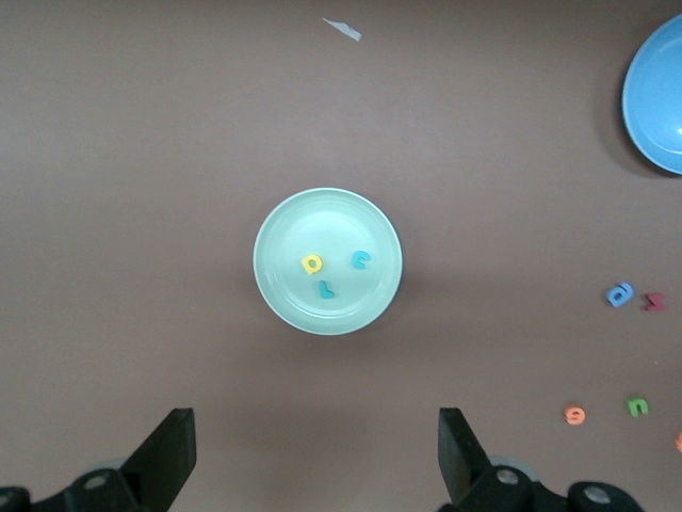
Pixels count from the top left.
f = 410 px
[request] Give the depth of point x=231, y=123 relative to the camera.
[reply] approximately 55.3 centimetres
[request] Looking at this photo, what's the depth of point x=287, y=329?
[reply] approximately 59.1 centimetres
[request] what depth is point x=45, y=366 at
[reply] approximately 61.3 centimetres
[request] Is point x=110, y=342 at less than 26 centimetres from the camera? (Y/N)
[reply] N
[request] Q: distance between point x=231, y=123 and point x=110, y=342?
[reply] approximately 36.5 centimetres
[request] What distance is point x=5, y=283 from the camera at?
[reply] approximately 59.7 centimetres
